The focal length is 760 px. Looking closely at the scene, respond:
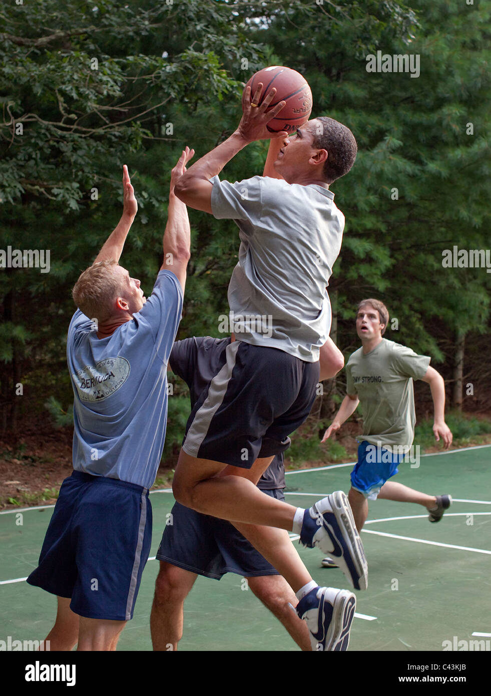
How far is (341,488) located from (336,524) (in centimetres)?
576

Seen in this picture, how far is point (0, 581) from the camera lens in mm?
5230

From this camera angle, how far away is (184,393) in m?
9.84

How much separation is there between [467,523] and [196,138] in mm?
5706

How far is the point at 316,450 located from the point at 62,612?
818 cm

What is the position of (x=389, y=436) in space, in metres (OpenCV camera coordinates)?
(1.09, 0.67, 5.71)

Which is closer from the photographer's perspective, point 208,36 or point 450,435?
point 450,435

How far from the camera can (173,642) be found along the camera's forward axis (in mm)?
3414

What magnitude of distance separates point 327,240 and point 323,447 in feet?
27.1

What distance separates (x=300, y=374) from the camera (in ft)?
9.91

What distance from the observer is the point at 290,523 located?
2.95 meters

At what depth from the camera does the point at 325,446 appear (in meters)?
11.2

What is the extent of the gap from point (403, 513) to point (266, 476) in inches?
167

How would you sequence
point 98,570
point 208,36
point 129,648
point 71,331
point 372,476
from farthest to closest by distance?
point 208,36 > point 372,476 > point 129,648 > point 71,331 > point 98,570

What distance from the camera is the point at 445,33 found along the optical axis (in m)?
11.8

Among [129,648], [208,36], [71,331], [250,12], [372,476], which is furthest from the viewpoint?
[250,12]

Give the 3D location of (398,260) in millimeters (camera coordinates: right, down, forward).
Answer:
(2489, -1424, 12336)

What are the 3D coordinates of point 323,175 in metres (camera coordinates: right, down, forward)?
(0.33, -0.73, 3.20)

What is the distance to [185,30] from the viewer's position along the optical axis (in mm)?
8500

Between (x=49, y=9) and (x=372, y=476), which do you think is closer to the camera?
(x=372, y=476)

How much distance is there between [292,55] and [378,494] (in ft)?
26.1

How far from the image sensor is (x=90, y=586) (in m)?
2.53

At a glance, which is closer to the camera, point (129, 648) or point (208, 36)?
point (129, 648)
